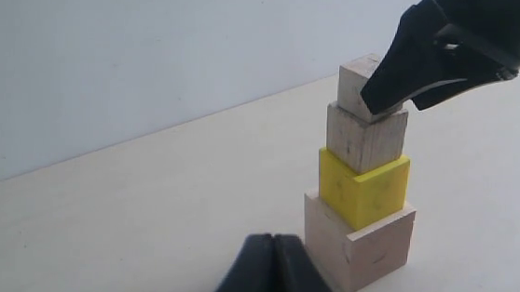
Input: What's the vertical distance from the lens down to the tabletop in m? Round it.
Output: 0.37
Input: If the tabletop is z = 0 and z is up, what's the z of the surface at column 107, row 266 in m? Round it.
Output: 0.00
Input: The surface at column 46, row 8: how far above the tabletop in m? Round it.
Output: 0.20
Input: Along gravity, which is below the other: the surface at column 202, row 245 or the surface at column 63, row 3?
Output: surface at column 202, row 245
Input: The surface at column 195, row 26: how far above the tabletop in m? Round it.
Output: 0.14
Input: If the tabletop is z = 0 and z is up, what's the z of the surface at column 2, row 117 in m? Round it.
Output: 0.08
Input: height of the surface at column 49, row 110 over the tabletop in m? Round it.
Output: 0.08
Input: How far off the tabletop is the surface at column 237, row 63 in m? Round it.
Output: 0.07
